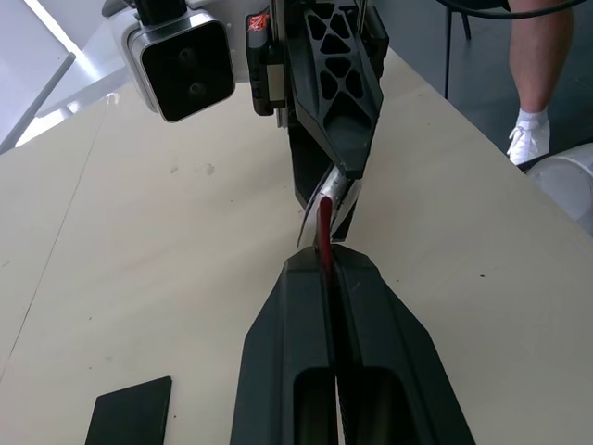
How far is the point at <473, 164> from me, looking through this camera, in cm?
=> roughly 23.9 centimeters
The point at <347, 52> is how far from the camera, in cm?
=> roughly 12.7 centimeters
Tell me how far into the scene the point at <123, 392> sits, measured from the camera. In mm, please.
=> roughly 237 millimeters
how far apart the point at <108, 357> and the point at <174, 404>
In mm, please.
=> roughly 82 millimeters
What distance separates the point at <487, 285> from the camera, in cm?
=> roughly 18.3 centimeters
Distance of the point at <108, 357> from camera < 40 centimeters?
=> yes
